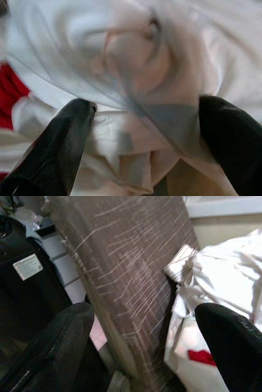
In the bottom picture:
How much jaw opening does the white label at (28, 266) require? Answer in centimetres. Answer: Approx. 6.3 cm
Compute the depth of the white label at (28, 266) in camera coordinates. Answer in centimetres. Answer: Approx. 43.6 cm
